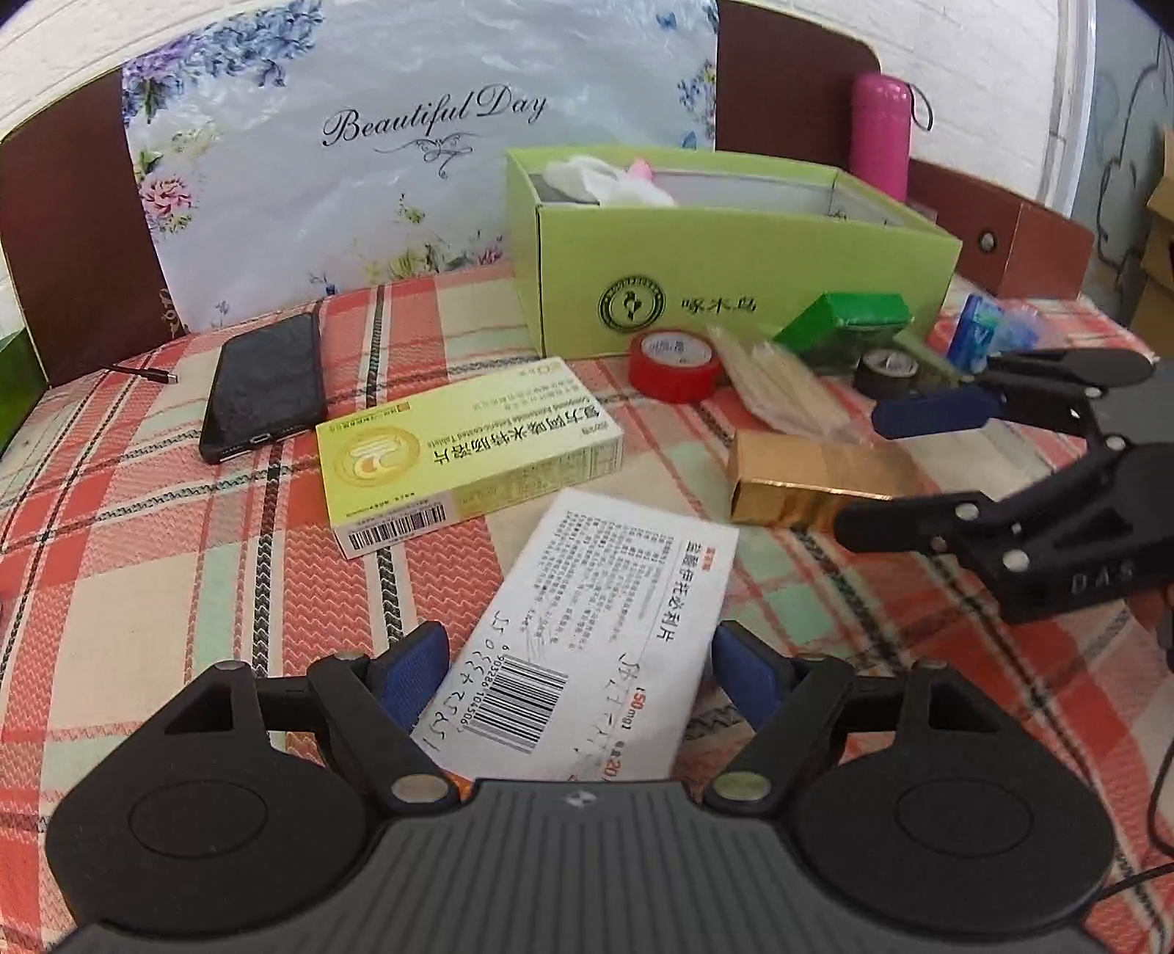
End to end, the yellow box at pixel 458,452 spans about 11.6 cm.
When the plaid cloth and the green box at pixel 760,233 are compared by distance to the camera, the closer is the plaid cloth.
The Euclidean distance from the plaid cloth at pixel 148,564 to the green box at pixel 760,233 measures 33.5 cm.
